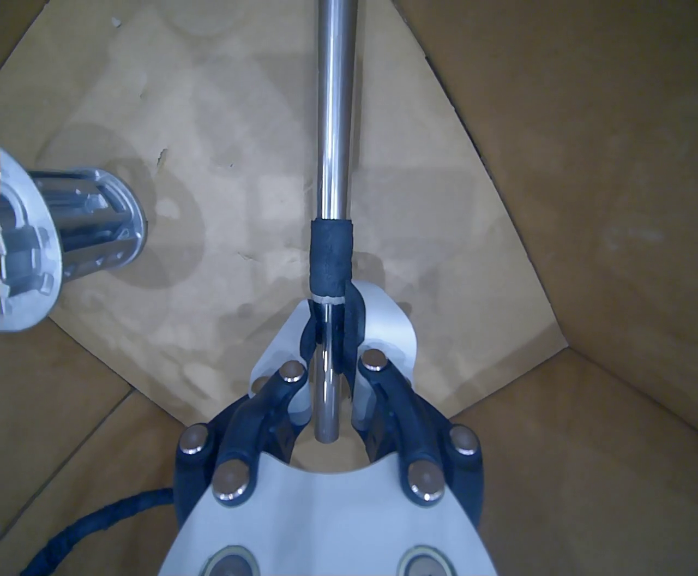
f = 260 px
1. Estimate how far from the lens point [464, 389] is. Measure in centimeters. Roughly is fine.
16cm.
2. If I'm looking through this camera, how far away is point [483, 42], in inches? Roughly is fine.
3in.
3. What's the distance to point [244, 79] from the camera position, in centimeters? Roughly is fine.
10cm.
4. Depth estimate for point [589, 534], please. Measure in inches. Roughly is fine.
3in.
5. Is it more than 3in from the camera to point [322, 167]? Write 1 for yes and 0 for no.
1
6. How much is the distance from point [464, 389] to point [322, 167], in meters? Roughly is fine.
0.15m.
